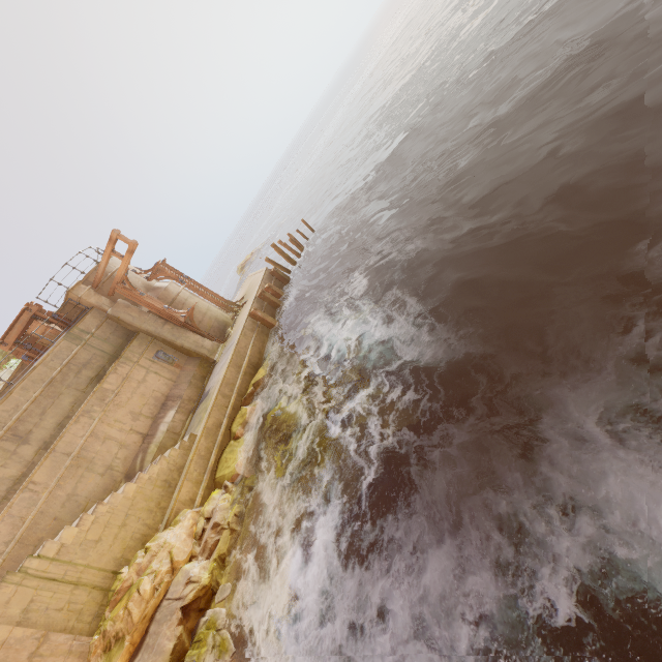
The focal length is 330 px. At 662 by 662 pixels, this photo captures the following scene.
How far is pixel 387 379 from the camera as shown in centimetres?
825

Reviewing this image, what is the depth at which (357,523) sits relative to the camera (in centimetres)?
651

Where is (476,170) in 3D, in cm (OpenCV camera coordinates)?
(481, -533, 1096)

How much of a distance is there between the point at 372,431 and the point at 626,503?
14.1 feet

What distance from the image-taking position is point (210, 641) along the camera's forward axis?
718 cm

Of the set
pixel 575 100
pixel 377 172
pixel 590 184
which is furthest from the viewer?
pixel 377 172

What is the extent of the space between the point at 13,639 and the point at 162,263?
53.5 feet

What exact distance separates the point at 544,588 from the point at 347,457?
4.24 m

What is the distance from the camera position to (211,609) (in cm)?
788

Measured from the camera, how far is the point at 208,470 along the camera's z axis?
11.1 m

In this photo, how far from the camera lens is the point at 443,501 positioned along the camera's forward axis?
5516 mm

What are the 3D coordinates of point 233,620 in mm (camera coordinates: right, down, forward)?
(-2181, 6452, 7387)

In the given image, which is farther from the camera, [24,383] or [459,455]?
[24,383]

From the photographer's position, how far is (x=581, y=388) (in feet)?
15.9

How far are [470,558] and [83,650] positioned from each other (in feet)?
29.1

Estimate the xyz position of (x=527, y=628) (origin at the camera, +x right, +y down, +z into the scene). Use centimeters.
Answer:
(227, 344, 383)

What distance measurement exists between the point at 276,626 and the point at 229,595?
1.88 meters

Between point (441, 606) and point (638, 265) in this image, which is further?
point (638, 265)

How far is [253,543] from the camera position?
8375 mm

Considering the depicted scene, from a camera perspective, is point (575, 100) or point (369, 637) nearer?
point (369, 637)

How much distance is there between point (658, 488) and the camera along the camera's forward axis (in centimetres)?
364

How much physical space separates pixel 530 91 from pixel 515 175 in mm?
4244

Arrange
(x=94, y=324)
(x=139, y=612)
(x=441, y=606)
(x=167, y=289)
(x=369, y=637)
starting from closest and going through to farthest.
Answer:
(x=441, y=606), (x=369, y=637), (x=139, y=612), (x=94, y=324), (x=167, y=289)
